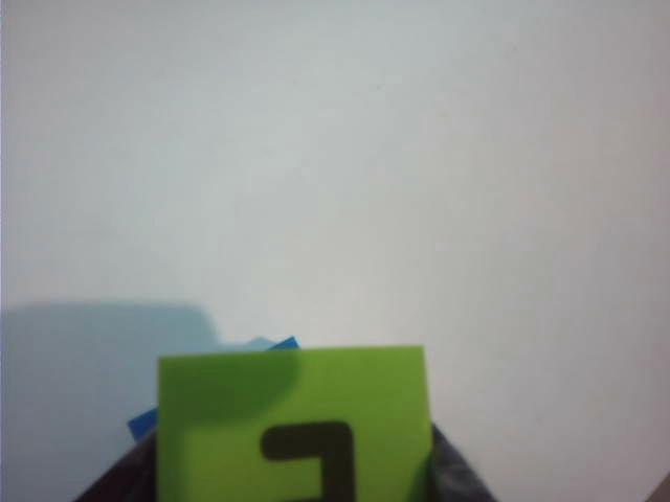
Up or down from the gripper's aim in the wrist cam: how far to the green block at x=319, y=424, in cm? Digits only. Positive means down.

-1.3

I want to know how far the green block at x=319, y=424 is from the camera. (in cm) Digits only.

8.3

